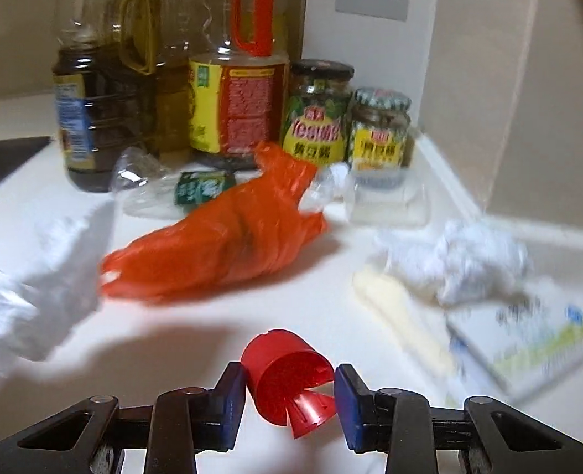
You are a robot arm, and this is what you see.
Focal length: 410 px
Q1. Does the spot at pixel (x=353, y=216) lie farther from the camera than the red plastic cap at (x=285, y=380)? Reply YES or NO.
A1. YES.

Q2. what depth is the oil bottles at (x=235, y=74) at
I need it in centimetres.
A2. Close to 39.0 cm.

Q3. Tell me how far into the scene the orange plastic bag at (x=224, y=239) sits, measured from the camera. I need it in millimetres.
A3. The orange plastic bag at (x=224, y=239) sits about 250 mm away.

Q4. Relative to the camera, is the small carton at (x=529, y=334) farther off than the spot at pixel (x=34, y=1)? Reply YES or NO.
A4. NO.

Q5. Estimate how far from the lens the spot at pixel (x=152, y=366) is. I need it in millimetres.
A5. Estimated at 220 mm.

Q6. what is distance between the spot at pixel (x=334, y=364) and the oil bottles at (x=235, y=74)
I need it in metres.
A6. The distance is about 0.297 m.

